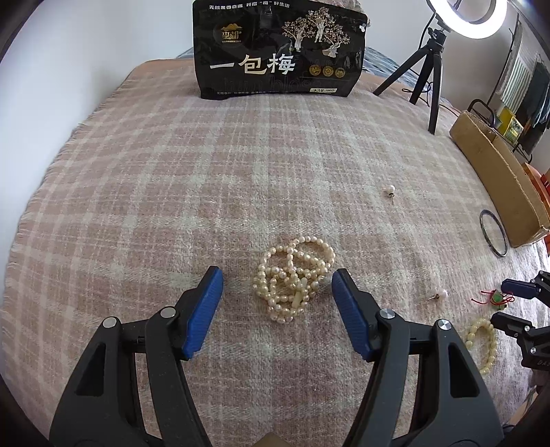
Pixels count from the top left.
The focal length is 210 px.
Q1. distance from camera to the surface at 223,208? (in centimetres)
A1. ~14.5cm

Q2. Under 130cm from the camera, the surface at 374,63? (yes/no)
A2. yes

Q3. What's the distance from my viewpoint to the surface at 124,211? (in centimetres)
A3. ~13.4cm

